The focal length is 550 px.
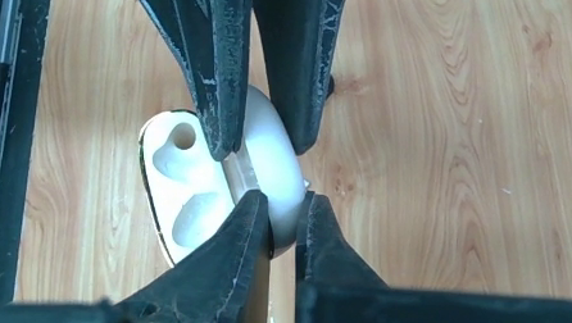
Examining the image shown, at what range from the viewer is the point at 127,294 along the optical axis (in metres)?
0.452

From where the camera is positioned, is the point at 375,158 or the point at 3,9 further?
the point at 3,9

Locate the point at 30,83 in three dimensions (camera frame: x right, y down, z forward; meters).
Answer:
(-0.240, -0.073, 0.518)

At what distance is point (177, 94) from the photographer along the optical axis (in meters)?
0.500

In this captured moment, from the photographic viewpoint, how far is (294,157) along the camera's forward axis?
0.143m

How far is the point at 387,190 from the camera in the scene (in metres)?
0.462

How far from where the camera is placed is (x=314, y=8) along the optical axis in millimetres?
133

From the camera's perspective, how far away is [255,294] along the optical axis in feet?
0.313

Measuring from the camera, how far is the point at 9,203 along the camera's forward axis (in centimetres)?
48.6

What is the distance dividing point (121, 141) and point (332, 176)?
0.621 feet

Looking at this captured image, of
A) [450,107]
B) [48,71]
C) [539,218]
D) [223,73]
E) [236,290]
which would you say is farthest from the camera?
[48,71]

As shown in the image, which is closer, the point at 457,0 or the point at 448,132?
the point at 448,132

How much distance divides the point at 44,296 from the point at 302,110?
1.286ft

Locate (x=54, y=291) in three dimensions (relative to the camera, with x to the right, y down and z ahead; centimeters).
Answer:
(-18.9, 10.6, 45.6)

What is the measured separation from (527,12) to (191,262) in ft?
1.625

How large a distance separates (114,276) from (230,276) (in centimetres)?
39.7

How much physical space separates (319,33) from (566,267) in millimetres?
385

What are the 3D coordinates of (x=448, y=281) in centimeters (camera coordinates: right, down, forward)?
(12.9, 9.5, 43.7)

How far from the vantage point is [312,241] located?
106mm

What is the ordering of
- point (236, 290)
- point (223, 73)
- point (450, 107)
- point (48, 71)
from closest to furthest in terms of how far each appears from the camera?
point (236, 290) → point (223, 73) → point (450, 107) → point (48, 71)

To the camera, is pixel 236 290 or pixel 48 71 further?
pixel 48 71

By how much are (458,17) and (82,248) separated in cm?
39.1

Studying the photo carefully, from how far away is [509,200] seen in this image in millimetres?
451
